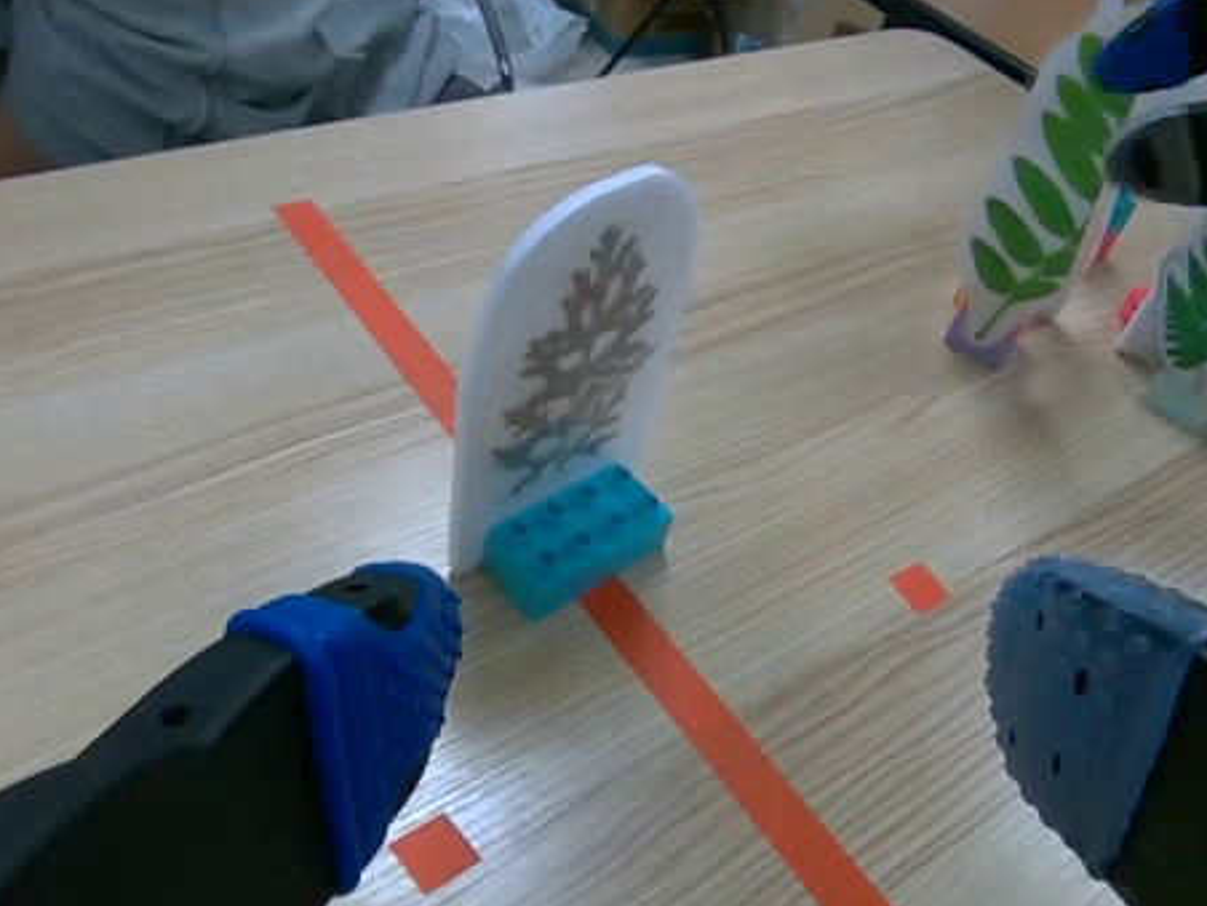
<question>Relative to the photo, should the small blue brick located at <599, 525> be pushed down or up so it arrives at the fern card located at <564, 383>?</question>
<answer>up</answer>
<question>In this gripper camera view, is the small blue brick located at <599, 525> narrow enough to fit between fingers that open to 9 cm? Yes or no?</question>
<answer>yes</answer>
